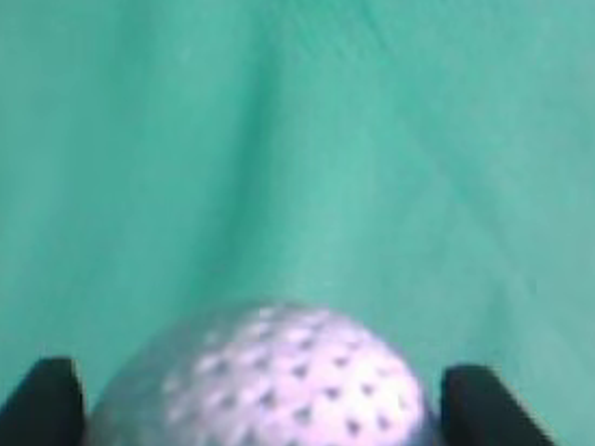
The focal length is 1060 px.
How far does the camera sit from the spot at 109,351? 251mm
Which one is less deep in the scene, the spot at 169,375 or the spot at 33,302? The spot at 169,375
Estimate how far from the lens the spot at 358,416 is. 99mm
